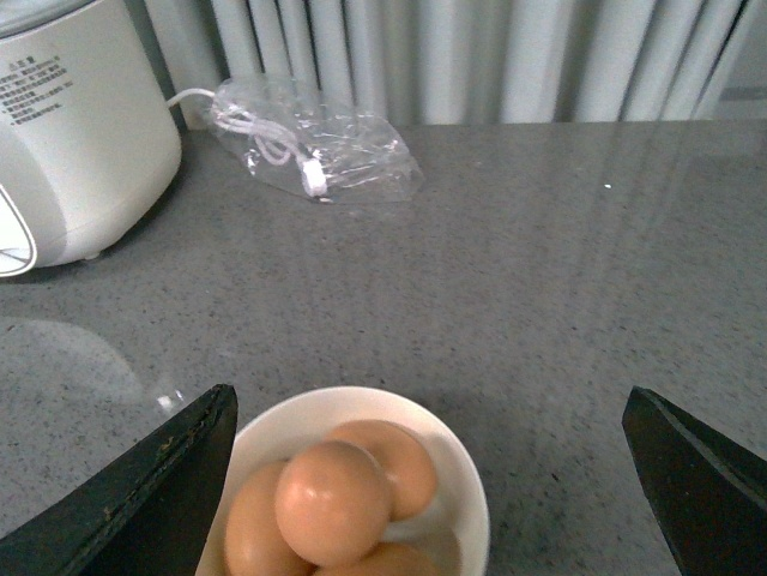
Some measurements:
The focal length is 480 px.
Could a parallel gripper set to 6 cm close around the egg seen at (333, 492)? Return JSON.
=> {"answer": true}
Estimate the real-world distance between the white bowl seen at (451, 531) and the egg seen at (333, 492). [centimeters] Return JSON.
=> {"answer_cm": 7.1}
